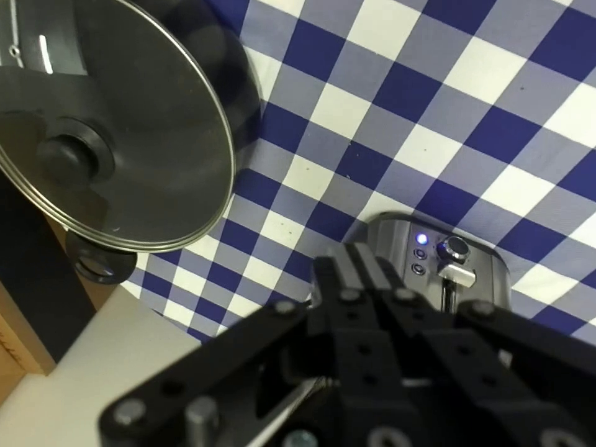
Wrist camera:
How far are the round knob at column 456, row 248 and the surface at column 67, row 299 from each other?
1. 37.5 inches 2. 72.3 inches 3. 19.5 inches 4. 139.2 inches
Answer: 1
Pick the nearer of the lit blue light at column 421, row 239 and the surface at column 587, row 368.
1. the lit blue light at column 421, row 239 2. the surface at column 587, row 368
Answer: 2
Depth reading at the round knob at column 456, row 248?
1. 14.5 inches 2. 61.0 inches 3. 23.4 inches 4. 37.8 inches
Answer: 1
Based on this photo, what's the distance between the lever at column 456, row 274 and the lit blue light at column 421, row 239?
1. 3.8 inches 2. 1.8 inches
Answer: 2
